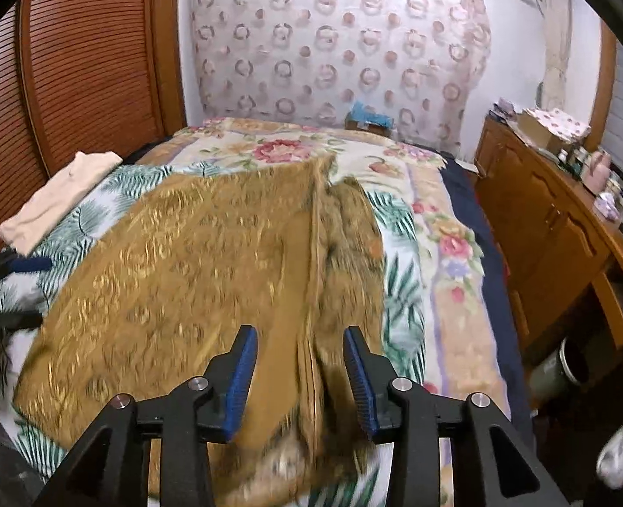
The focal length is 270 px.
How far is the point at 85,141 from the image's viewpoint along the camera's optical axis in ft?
2.47

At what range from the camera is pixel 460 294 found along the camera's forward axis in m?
0.60

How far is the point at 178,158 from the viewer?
1.00 metres

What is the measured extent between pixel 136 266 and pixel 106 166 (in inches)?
14.04

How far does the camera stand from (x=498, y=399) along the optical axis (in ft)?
1.34

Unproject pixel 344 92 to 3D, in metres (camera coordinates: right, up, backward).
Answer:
(0.255, 1.190, -1.754)

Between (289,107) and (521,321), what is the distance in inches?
82.31

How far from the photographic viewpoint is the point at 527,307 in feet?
3.15

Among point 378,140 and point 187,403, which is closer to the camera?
point 187,403

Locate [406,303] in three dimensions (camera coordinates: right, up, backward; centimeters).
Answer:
(8.4, -4.4, -22.6)

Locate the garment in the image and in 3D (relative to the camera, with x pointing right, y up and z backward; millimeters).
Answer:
(179,272), at (-111, -16, -210)

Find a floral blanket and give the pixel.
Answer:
[293, 146]

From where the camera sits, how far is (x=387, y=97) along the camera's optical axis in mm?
1694

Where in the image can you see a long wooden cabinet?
(555,237)

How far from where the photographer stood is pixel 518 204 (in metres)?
1.16

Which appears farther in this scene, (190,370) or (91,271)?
(91,271)

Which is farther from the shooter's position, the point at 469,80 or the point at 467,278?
the point at 469,80

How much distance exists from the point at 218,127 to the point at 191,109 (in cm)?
111.9

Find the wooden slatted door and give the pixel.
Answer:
(53,80)

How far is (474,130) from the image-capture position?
165.1 cm

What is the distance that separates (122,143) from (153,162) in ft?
0.92
